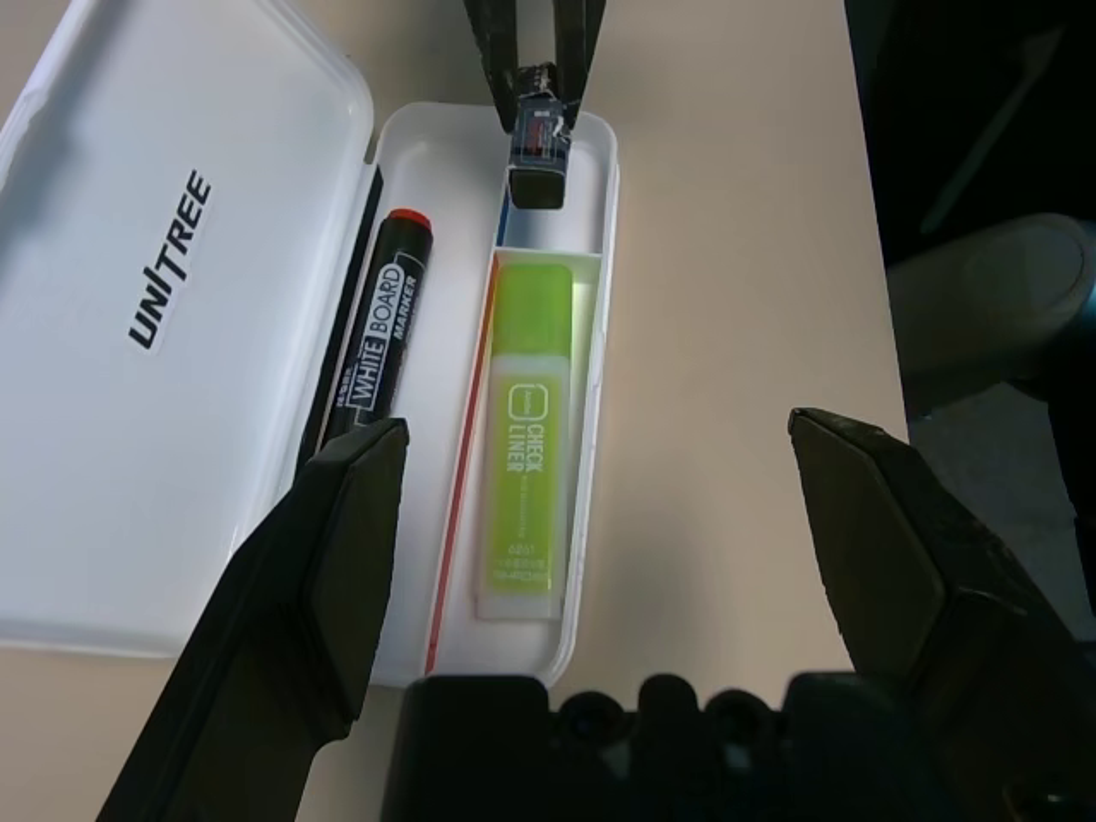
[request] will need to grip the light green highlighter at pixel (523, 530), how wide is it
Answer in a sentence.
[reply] A gripper closing on the light green highlighter at pixel (523, 530) needs an opening of about 0.9 inches.
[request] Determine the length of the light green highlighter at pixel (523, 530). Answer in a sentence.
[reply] End to end, the light green highlighter at pixel (523, 530) spans about 4.4 inches.
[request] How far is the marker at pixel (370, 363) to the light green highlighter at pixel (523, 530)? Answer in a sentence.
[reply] The direct distance between the marker at pixel (370, 363) and the light green highlighter at pixel (523, 530) works out to 2.7 inches.
